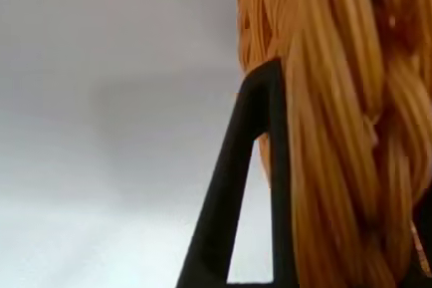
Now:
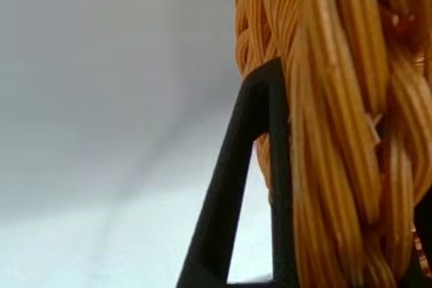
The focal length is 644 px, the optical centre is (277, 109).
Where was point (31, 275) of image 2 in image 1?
out of view
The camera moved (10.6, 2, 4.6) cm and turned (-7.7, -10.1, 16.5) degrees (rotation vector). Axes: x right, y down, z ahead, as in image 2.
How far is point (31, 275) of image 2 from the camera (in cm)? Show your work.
Same point in image 1: out of view, so can't triangulate
Estimated depth ~ 26.0 cm
